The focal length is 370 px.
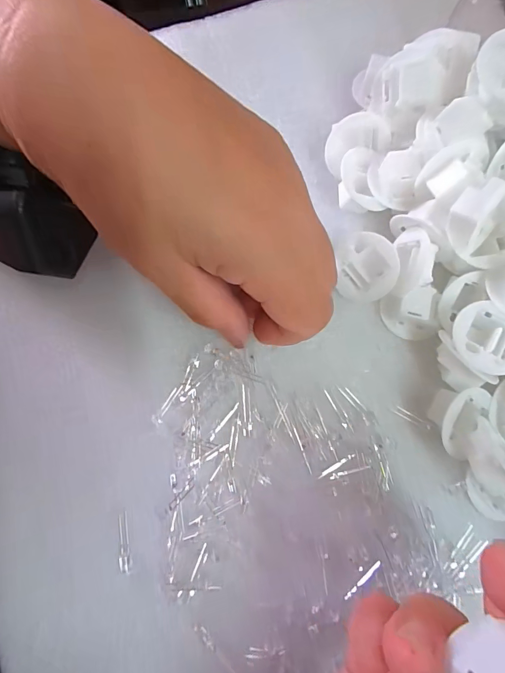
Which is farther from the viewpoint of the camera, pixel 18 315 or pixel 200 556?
pixel 18 315

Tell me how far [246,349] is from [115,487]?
0.285ft

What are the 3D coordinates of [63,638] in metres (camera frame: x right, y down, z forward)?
(-0.081, 0.130, 0.163)

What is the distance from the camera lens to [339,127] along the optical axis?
182 millimetres

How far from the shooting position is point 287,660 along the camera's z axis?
0.159 metres

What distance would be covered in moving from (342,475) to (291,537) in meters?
0.036

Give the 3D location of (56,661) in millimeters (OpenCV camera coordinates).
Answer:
(-84, 139, 162)

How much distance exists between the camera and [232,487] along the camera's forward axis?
0.171 m

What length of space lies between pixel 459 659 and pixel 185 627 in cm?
12.1

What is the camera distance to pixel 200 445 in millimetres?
173

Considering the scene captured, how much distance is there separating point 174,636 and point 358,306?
0.565 ft

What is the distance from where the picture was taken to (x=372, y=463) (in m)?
0.173

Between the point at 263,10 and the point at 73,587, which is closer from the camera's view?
the point at 73,587

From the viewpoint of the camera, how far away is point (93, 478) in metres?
0.173

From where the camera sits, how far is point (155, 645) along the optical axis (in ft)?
0.535

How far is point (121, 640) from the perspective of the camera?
0.537ft

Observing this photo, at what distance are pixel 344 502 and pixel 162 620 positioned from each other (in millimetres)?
95

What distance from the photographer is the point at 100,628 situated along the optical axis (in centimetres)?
16.4

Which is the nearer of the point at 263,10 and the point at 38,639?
the point at 38,639

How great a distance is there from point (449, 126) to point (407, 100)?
23 millimetres

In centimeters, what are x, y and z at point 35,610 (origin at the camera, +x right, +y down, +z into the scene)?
(-9.3, 11.8, 16.3)
